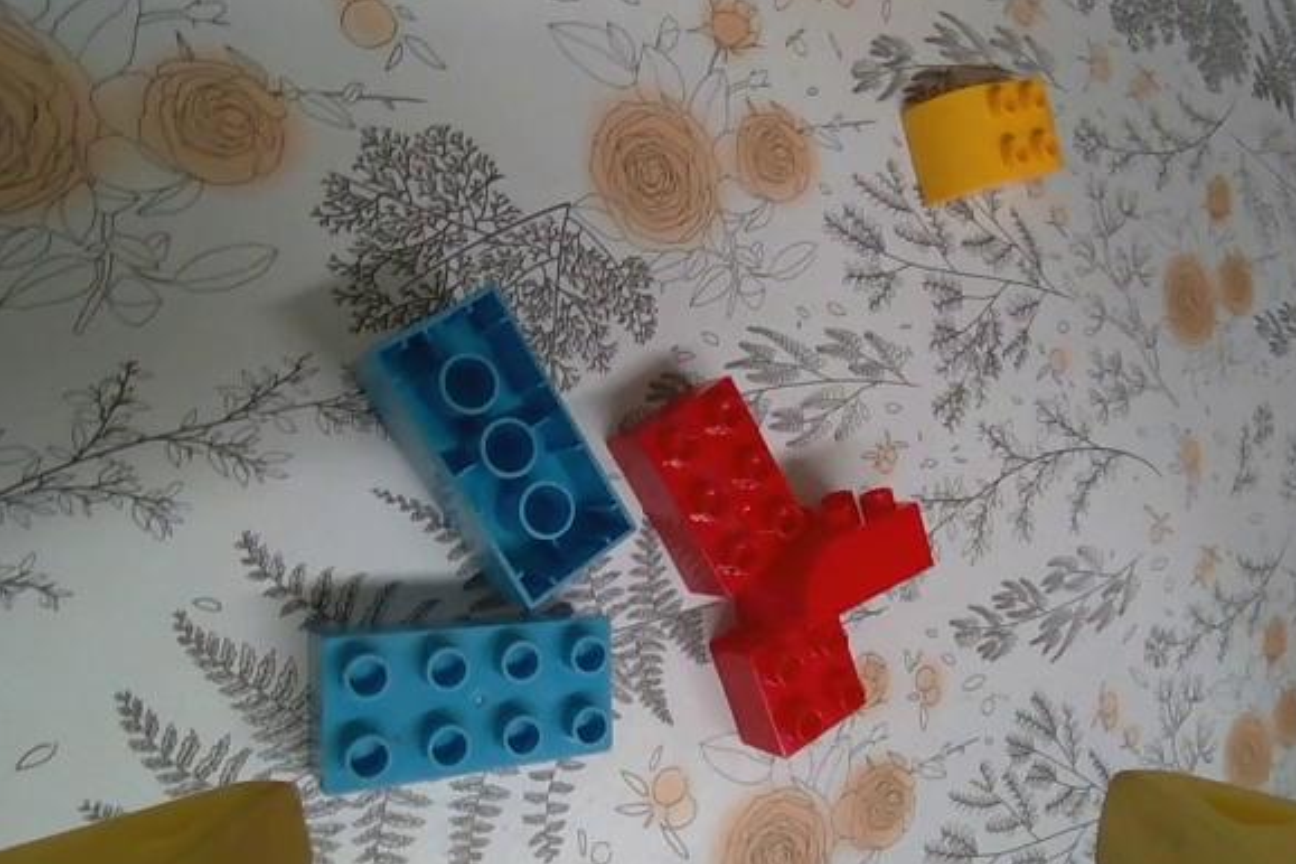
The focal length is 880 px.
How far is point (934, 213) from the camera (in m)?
0.291
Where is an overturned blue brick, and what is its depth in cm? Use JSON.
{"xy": [502, 448], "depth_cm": 19.4}
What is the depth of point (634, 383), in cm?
23.1
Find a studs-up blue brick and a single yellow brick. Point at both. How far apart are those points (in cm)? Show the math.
Studs-up blue brick: pixel (466, 703), depth ≈ 18.6 cm
Single yellow brick: pixel (981, 139), depth ≈ 27.7 cm
Offset across the image ≈ 21.2 cm
Depth offset = 27.7 − 18.6 = 9.1 cm
Straight-line distance = √(offset across the image² + depth offset²) = √(21.2² + 9.1²) = 23.1 cm
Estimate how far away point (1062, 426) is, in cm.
32.3
